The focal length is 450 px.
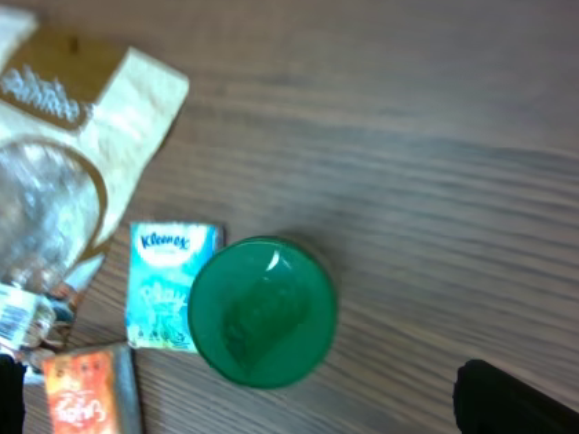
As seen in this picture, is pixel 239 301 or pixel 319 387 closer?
pixel 239 301

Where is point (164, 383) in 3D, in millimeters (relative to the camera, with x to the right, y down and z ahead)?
(-81, 108, 282)

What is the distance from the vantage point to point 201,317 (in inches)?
7.66

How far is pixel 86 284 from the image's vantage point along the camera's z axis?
28.5 cm

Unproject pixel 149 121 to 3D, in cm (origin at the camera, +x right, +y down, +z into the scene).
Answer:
(-8.9, -6.0, 27.7)

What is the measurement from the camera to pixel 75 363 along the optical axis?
26.1 cm

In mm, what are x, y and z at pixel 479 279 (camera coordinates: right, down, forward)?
(108, 36, 266)

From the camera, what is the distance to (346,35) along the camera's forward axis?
277 millimetres

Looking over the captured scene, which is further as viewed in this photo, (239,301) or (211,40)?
(211,40)

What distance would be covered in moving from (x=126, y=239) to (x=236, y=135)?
0.099 meters

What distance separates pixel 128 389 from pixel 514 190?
0.849 ft

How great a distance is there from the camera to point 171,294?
0.251 meters

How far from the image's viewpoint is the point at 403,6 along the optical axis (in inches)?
10.80

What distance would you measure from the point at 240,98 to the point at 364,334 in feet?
0.537

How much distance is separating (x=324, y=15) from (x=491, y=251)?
172 millimetres

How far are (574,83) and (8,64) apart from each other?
1.104 feet

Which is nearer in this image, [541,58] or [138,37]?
[541,58]

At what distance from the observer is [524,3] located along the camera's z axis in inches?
10.55

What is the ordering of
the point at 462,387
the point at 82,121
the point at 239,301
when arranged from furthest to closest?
1. the point at 82,121
2. the point at 239,301
3. the point at 462,387

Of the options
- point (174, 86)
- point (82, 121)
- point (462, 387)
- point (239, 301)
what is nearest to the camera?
point (462, 387)

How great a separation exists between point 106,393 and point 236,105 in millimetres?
193

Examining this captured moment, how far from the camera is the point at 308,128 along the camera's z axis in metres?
0.278

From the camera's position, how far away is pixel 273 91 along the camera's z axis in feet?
0.920
